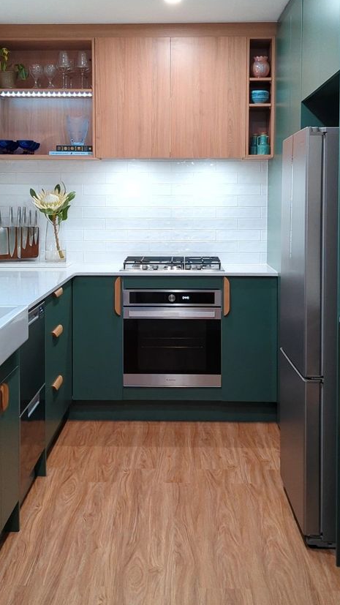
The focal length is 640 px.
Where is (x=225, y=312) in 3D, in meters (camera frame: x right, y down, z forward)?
(0.34, 0.06, 3.99)

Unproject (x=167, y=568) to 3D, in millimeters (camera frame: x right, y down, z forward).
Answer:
(-10, 980, 2503)

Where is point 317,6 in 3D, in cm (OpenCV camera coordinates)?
(66, -132, 276)

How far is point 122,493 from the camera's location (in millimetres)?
3126

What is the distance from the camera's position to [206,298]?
400cm

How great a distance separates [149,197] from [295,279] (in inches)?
81.4

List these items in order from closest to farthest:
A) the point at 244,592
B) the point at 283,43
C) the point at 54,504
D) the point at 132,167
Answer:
the point at 244,592 → the point at 54,504 → the point at 283,43 → the point at 132,167

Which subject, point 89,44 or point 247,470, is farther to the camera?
point 89,44

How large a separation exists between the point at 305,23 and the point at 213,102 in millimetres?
1101

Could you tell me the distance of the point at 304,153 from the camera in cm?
247

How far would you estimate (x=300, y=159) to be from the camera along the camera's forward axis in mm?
2559

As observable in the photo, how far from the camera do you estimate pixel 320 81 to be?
9.02ft

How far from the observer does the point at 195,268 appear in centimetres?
408

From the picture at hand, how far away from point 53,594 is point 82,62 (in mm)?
3190

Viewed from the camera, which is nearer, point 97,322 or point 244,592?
point 244,592

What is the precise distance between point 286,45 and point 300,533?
2.61 m

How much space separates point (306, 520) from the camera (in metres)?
2.63

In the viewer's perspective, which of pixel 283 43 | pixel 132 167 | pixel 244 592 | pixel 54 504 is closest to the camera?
pixel 244 592

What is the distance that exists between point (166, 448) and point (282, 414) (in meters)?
0.85

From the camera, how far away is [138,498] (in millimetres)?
3072

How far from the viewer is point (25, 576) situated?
2.42 metres

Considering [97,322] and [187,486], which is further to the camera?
[97,322]

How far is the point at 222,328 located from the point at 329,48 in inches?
75.8
